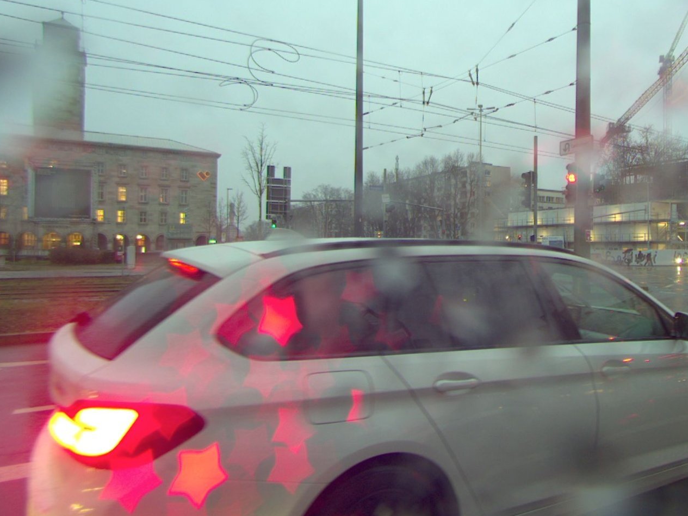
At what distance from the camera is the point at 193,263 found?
2107 mm

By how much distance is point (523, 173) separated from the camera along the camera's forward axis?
15190 mm

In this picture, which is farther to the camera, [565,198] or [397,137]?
[397,137]

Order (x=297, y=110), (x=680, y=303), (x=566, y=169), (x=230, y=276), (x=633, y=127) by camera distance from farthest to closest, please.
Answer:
1. (x=566, y=169)
2. (x=633, y=127)
3. (x=680, y=303)
4. (x=297, y=110)
5. (x=230, y=276)

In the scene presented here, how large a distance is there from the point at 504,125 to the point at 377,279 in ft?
45.9

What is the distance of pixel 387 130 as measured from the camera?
23303mm

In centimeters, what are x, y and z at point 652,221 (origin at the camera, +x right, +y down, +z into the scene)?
(4329, -486, 7119)

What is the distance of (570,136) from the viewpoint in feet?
47.5

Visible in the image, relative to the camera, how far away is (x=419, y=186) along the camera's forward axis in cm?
2360

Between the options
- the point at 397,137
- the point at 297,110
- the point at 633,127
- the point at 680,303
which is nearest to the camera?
the point at 297,110

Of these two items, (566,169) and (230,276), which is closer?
(230,276)

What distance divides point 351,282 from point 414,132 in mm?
21823

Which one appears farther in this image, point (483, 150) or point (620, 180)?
point (483, 150)

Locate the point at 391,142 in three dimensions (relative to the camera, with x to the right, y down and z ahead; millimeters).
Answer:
(2069, -4865, 23215)

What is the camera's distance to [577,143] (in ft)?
46.8

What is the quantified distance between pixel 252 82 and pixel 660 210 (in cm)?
8367

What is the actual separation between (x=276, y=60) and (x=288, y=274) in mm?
797

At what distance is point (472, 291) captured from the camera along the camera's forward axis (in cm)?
266

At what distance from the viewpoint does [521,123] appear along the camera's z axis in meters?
14.9

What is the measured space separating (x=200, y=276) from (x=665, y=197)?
84613mm

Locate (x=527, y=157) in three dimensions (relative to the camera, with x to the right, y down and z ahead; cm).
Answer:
(532, -280, 1505)

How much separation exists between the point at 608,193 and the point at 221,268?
47.3 ft

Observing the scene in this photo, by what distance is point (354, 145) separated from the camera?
23441 mm
